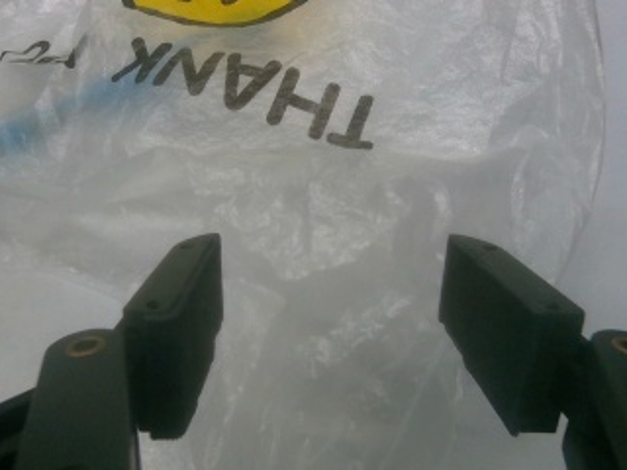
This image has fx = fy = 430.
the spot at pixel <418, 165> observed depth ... 184 mm
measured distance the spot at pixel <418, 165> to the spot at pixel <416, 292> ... 58 mm
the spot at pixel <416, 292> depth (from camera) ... 156 mm
